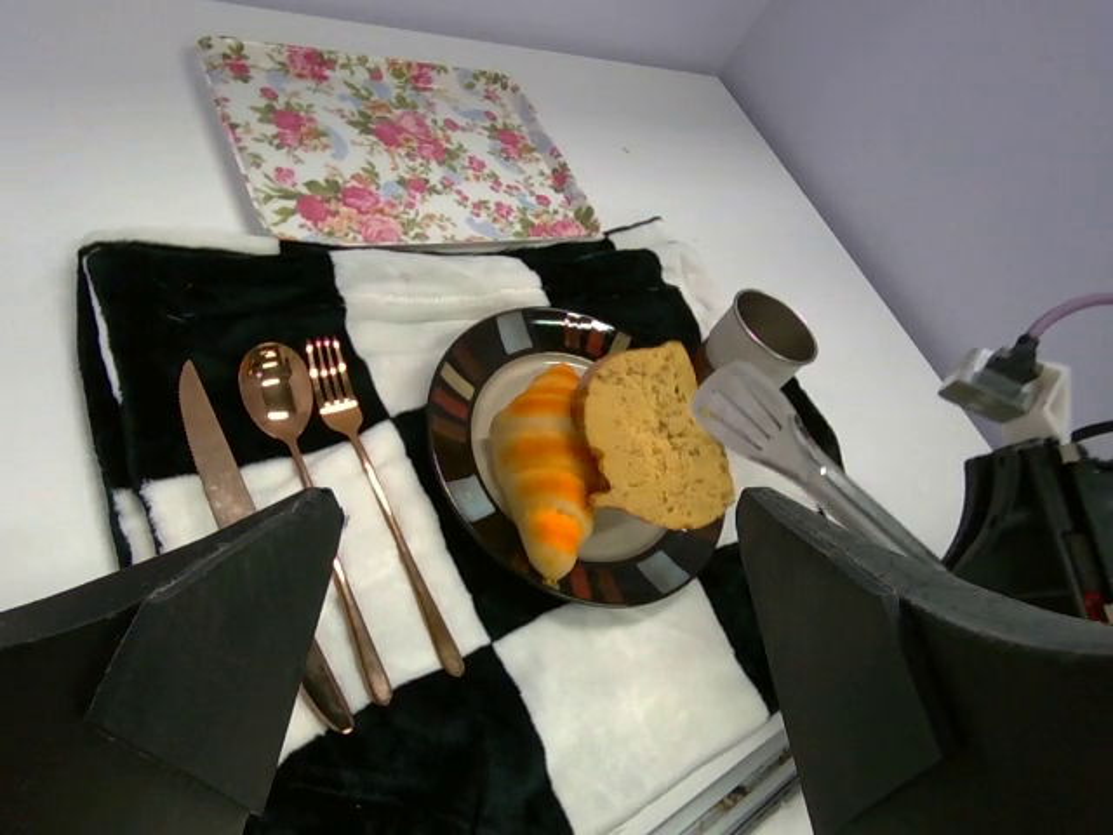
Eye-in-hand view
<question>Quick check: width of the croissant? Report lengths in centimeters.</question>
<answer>~5.9 cm.</answer>
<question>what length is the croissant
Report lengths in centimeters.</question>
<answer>~12.0 cm.</answer>
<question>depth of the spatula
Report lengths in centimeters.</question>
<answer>~39.3 cm.</answer>
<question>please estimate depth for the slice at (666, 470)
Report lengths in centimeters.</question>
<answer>~40.3 cm.</answer>
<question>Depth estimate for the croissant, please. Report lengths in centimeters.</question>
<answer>~39.8 cm.</answer>
